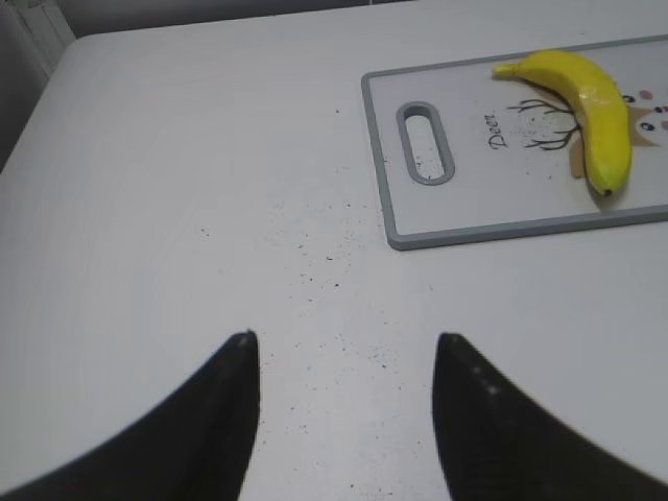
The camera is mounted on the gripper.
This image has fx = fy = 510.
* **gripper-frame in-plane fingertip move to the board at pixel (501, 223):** 124mm right, 59mm down
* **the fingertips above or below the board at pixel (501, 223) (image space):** below
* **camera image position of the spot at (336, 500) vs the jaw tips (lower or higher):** lower
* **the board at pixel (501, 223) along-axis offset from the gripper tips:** 278mm
